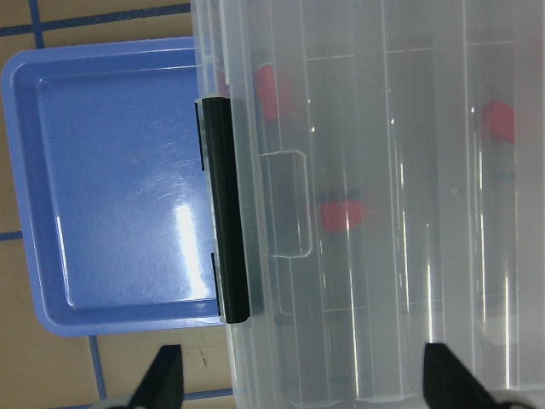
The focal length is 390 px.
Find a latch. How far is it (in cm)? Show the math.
Pixel: (226, 214)
Opposite edges: (212, 96), (234, 323)
Size in pixels = √((234 − 212)² + (323 − 96)²) = 228 px
Physical size ≈ 17.7 cm
Distance = focal length × physical size / size in pixels = 390 × 17.7 / 228 = 30.3 cm
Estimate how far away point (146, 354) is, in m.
0.499
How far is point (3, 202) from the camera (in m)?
0.477
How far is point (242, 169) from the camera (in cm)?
30.8
